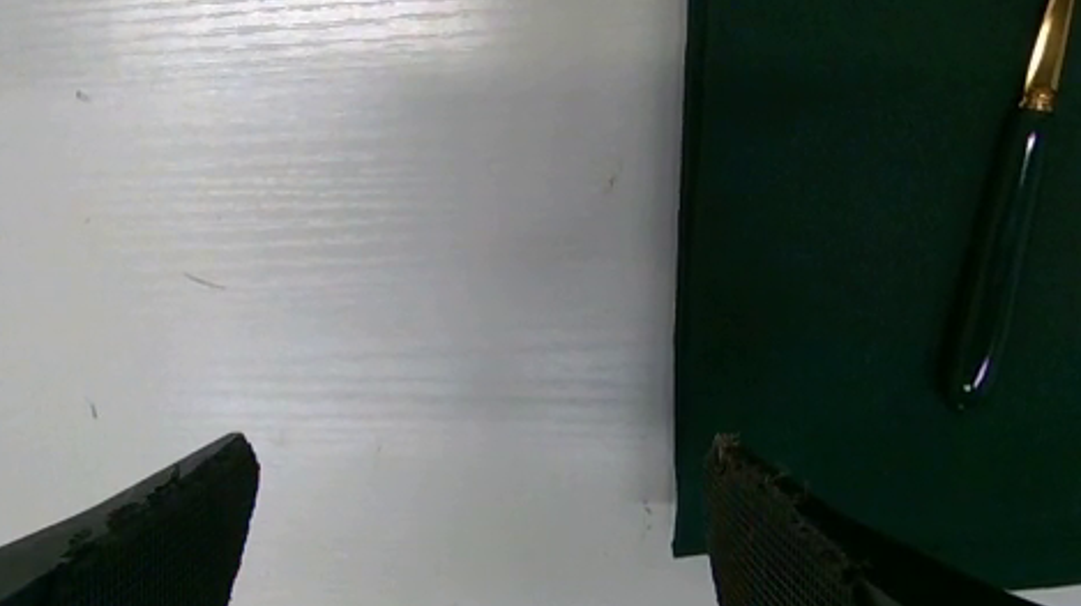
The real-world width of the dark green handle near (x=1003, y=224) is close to 1.4 cm.
